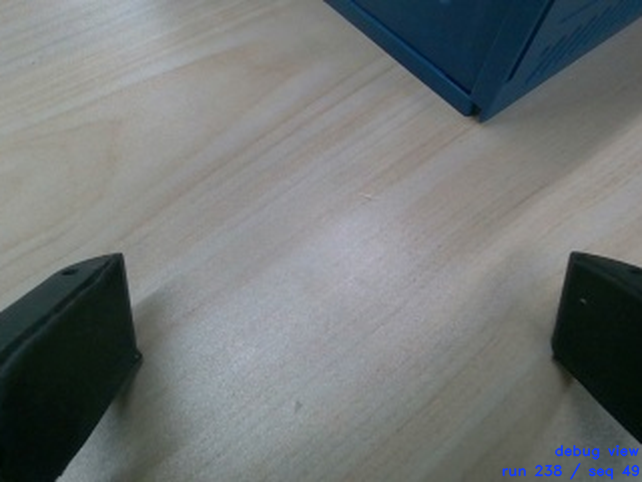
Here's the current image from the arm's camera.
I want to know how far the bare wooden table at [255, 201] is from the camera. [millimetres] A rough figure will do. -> 117 millimeters
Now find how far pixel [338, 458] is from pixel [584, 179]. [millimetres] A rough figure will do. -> 100 millimeters
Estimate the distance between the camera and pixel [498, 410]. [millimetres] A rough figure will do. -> 97 millimeters
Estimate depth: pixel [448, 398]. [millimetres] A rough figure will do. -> 97 millimeters
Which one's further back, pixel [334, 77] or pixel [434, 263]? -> pixel [334, 77]
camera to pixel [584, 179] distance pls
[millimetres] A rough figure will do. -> 125 millimeters
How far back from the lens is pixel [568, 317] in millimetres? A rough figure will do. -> 86 millimeters
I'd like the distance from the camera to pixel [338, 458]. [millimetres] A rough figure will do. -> 91 millimeters
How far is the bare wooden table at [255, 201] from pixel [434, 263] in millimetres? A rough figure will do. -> 49 millimeters
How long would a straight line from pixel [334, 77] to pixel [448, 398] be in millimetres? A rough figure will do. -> 99 millimeters
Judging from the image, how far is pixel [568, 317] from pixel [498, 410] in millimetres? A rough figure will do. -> 26 millimeters
